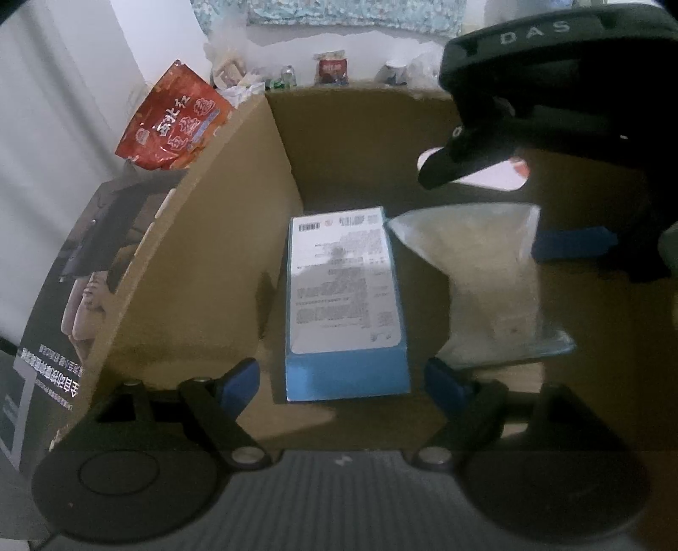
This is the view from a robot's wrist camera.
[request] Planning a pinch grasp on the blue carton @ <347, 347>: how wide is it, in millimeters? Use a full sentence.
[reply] To fit around the blue carton @ <347, 347>, the fingers should spread 72 mm.
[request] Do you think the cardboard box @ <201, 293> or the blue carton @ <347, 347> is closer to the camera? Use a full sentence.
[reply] In the comparison between the cardboard box @ <201, 293> and the blue carton @ <347, 347>, the closer to the camera is the cardboard box.
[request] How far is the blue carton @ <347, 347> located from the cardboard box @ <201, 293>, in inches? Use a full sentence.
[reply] The real-world distance between the blue carton @ <347, 347> and the cardboard box @ <201, 293> is approximately 3.5 in.
